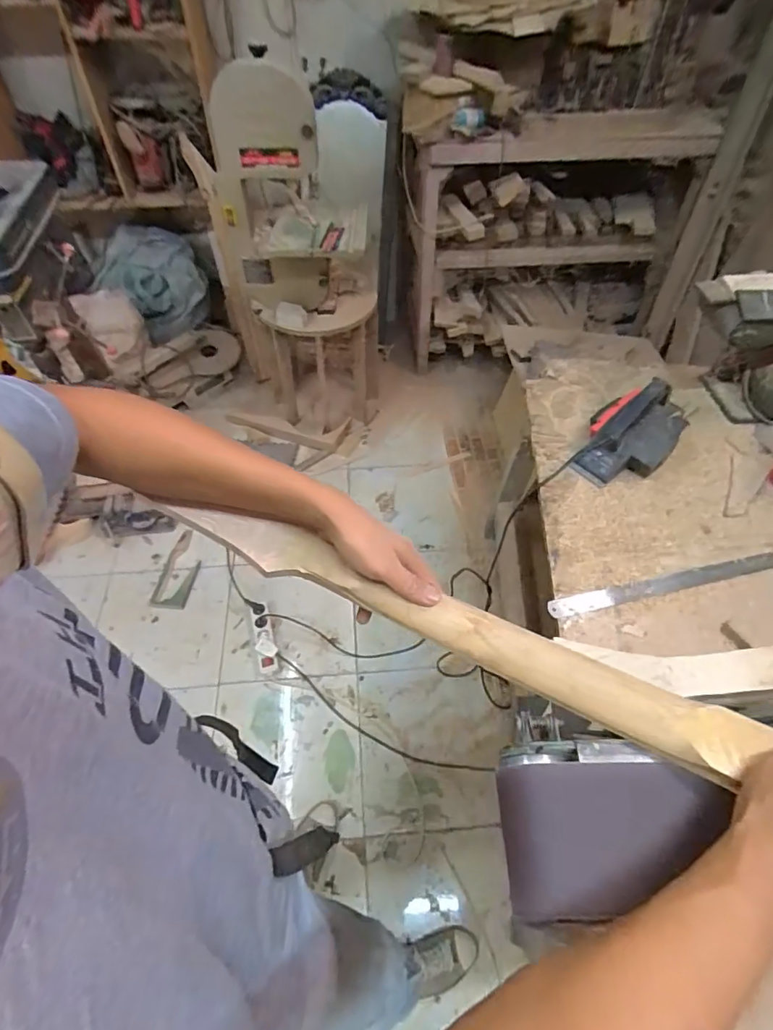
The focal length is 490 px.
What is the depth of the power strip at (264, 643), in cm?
149.8
